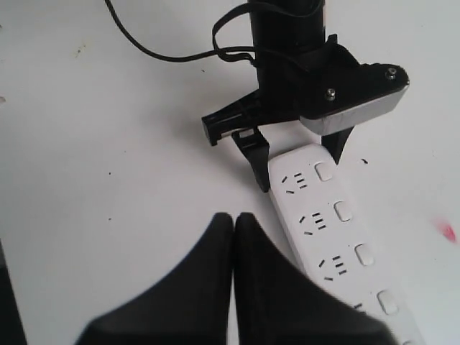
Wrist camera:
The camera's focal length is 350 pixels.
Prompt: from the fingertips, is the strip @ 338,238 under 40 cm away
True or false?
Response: true

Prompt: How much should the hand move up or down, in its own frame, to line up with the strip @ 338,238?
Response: 10.9 cm down

